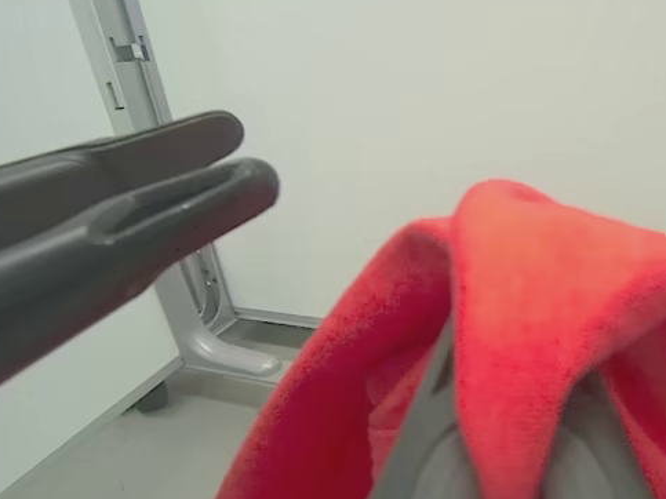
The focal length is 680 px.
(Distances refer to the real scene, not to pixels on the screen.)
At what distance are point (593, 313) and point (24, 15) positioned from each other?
860mm

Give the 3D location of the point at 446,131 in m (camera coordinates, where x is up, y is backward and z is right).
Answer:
(0.141, -0.805, 0.135)

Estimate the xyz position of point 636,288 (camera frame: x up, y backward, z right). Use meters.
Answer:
(-0.005, -0.080, 0.038)

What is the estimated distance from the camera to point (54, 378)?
0.894m

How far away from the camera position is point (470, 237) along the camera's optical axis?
3.69 inches

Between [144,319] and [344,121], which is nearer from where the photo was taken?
[344,121]

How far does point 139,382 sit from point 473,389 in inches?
38.15

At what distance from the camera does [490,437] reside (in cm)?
7.1

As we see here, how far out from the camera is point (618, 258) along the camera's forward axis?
8.4 centimetres

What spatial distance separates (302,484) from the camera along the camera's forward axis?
4.99 inches

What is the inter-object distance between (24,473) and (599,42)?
808 mm

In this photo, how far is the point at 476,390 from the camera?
0.075 meters

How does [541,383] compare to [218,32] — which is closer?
[541,383]

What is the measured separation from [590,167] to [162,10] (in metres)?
0.604

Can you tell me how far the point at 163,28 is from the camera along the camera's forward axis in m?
0.974

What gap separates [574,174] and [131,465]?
2.289 ft

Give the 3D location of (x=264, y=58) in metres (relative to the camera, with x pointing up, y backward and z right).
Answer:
(0.245, -0.907, -0.084)

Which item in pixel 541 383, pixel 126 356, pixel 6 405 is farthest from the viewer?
pixel 126 356

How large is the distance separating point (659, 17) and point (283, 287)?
0.668 m

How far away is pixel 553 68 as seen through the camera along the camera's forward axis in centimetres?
69.9

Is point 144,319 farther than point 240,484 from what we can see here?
Yes

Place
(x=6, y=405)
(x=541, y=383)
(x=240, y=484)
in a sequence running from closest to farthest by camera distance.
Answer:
(x=541, y=383)
(x=240, y=484)
(x=6, y=405)

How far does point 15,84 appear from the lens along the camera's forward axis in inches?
32.17
